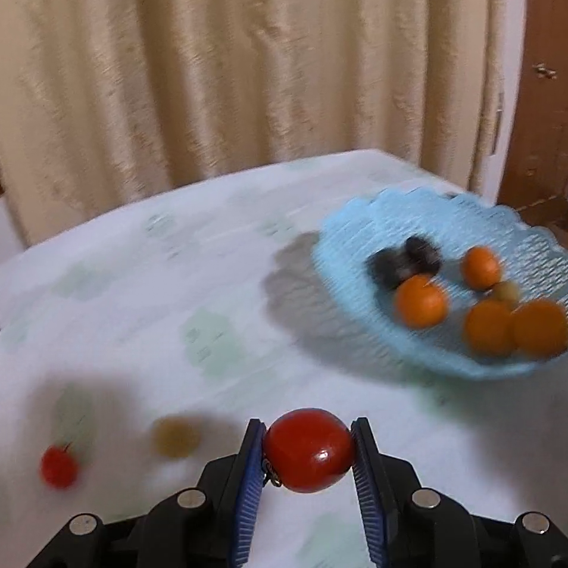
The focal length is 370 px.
If a box is put right beside the blurred yellowish fruit located at x=175, y=436 on its left-hand side in the picture, is it horizontally closer to the small red fruit located at x=59, y=467 than the blurred yellowish fruit located at x=175, y=436 is?
yes
Which would a lidar pulse from the camera bounce back from later: the blurred yellowish fruit located at x=175, y=436 or the red tomato located at x=309, y=449?
the blurred yellowish fruit
If the picture were rotated 90 degrees clockwise, would the red tomato located at x=309, y=449 appear below or above the small red fruit located at x=59, y=467?
below
Suppose something hits the blurred yellowish fruit located at x=175, y=436 on the side opposite the red tomato located at x=309, y=449. Does the blurred yellowish fruit located at x=175, y=436 move left or right in the image?
right
A robot must accept the correct claim about distance to the camera. Which does it accept: the red tomato located at x=309, y=449 is nearer or the blurred yellowish fruit located at x=175, y=436 is nearer?
the red tomato is nearer
